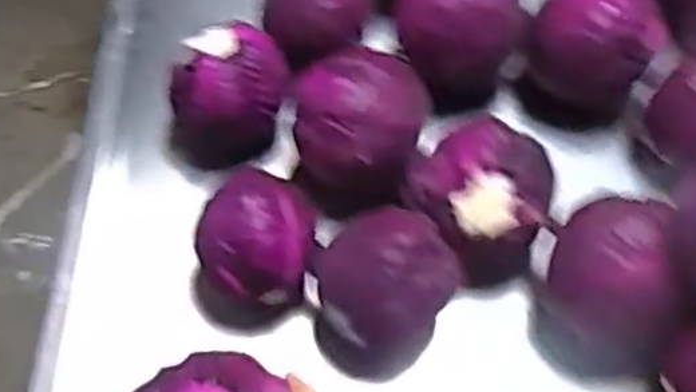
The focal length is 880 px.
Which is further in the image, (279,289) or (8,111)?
(8,111)

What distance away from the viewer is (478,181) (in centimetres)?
62.4

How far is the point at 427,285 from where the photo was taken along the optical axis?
0.60m

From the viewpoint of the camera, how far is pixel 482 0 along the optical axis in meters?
0.70

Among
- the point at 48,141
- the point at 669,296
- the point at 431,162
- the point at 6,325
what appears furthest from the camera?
the point at 48,141

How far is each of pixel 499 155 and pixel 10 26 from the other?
1.43 meters

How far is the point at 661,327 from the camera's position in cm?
61.2

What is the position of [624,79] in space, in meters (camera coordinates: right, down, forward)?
(0.221, -0.094, 0.719)

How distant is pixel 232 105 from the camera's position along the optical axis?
0.70 meters

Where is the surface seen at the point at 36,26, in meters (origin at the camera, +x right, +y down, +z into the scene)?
(-0.632, -0.345, 1.732)

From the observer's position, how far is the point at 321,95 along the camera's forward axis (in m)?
0.66

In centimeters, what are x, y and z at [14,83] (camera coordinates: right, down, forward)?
(-66.4, -22.3, 169.7)

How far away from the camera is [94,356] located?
1.08 metres

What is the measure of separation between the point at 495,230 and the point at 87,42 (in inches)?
47.79

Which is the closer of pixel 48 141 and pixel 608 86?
pixel 608 86

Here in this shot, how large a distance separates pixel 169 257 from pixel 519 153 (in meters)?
0.57

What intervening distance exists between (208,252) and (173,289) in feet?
1.62

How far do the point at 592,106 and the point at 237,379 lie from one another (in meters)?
0.43

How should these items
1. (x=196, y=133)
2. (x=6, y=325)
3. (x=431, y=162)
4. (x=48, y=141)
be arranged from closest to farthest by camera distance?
1. (x=431, y=162)
2. (x=196, y=133)
3. (x=6, y=325)
4. (x=48, y=141)

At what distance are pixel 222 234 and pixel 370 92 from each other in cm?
15.4

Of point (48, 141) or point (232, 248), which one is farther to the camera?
point (48, 141)

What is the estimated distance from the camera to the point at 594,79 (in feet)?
2.38

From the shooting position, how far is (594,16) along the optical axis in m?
0.69
